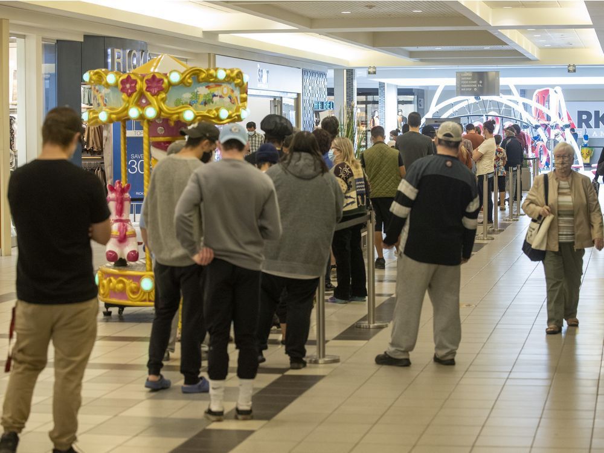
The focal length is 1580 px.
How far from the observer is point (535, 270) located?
17.3 metres

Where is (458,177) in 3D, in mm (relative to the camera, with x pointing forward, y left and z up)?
(9590, -945, 294)

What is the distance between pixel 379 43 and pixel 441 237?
24.0 meters

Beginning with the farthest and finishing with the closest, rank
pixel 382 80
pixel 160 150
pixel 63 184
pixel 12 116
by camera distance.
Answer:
pixel 382 80 > pixel 12 116 > pixel 160 150 > pixel 63 184

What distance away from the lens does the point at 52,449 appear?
6687 millimetres

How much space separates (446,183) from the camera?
957 cm

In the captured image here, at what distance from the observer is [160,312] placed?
8.79 metres

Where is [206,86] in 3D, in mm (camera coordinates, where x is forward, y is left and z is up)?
(11895, 714, 1050)

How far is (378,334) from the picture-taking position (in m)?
11.6

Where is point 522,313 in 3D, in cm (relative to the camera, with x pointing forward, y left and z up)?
(1299, -181, -71)

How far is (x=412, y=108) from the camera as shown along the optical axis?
69.1 metres

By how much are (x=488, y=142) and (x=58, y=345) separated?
752 inches

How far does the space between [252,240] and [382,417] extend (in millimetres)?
1118

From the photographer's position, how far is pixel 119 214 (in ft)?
44.0

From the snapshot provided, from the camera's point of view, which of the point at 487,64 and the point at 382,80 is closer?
the point at 487,64

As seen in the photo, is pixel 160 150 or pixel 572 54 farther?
pixel 572 54

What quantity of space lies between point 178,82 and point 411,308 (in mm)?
3006

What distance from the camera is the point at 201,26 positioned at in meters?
26.9

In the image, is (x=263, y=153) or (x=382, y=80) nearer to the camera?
(x=263, y=153)

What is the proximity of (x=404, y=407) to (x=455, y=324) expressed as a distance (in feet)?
5.54

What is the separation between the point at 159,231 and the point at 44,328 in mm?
2256

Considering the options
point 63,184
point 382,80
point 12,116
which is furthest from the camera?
point 382,80

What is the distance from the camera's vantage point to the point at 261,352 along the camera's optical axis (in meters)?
10.0
